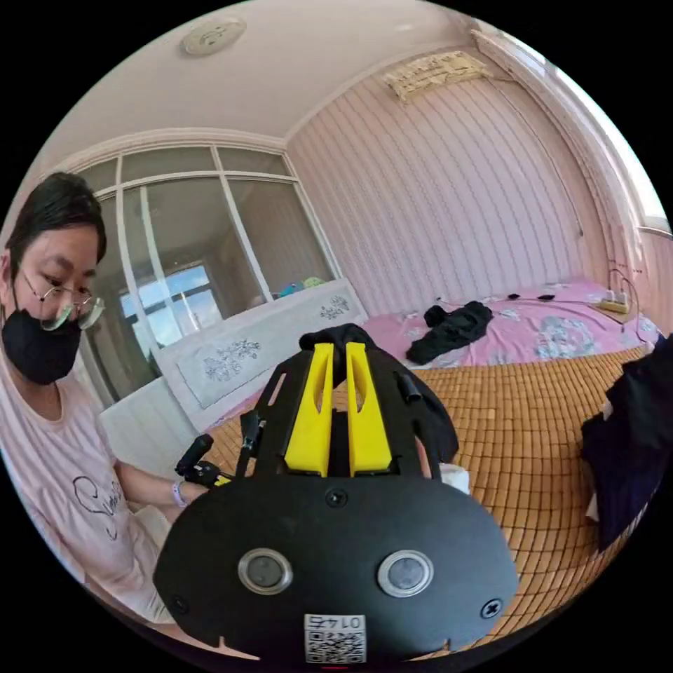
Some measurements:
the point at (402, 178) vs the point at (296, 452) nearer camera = point at (296, 452)
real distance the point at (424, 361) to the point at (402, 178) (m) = 1.5
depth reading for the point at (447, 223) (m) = 1.2
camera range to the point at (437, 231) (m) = 1.3
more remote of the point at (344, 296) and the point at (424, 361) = point at (344, 296)
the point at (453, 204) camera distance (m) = 1.1
